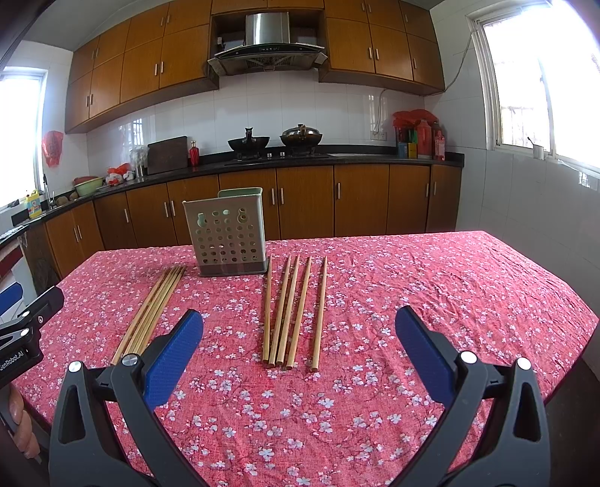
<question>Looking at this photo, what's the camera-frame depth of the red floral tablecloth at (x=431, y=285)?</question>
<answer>35 centimetres.</answer>
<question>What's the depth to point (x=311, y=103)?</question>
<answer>179 centimetres.</answer>
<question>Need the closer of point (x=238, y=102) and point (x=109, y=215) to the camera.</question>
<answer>Point (x=109, y=215).</answer>
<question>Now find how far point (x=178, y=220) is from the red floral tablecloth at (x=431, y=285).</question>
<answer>159 centimetres.</answer>
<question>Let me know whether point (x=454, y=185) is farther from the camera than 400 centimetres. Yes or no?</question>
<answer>No.</answer>
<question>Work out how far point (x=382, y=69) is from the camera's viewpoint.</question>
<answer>139 centimetres.</answer>
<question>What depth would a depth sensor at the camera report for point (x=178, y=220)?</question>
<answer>148 centimetres.</answer>
